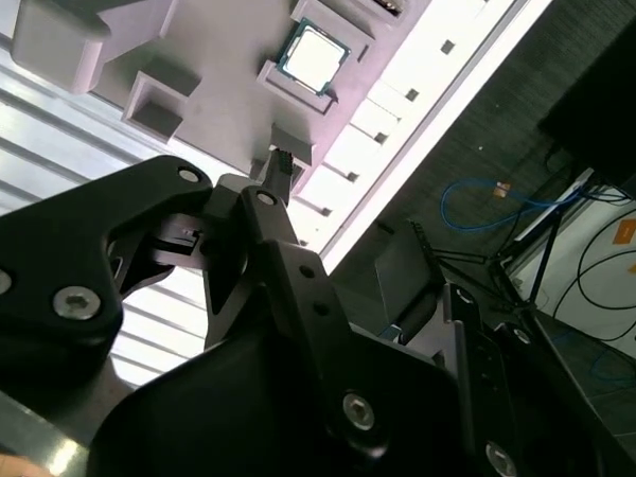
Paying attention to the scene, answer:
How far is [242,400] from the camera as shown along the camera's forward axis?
65mm

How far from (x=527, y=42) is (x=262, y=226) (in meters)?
1.23

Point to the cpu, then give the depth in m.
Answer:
(313, 58), 0.277 m

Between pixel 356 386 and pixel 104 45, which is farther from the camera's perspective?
pixel 104 45

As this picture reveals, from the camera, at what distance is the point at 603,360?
177.9 cm

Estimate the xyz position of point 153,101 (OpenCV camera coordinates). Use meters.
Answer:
(-0.119, -0.100, 0.300)

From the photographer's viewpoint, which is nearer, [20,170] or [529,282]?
[20,170]

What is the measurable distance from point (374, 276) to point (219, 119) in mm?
1259

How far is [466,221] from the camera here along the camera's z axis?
1.40 meters

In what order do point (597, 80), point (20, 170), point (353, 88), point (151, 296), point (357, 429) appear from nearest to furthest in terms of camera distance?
1. point (357, 429)
2. point (353, 88)
3. point (20, 170)
4. point (151, 296)
5. point (597, 80)

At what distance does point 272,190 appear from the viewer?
131mm

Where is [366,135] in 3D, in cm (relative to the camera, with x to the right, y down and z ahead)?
(3.8, -8.2, 33.1)

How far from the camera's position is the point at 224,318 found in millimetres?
99

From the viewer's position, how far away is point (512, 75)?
3.689 feet

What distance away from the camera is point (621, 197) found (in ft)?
3.78

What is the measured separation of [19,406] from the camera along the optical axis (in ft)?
0.18

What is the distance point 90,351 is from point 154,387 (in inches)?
0.42

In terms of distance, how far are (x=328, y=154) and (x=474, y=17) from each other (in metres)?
0.14
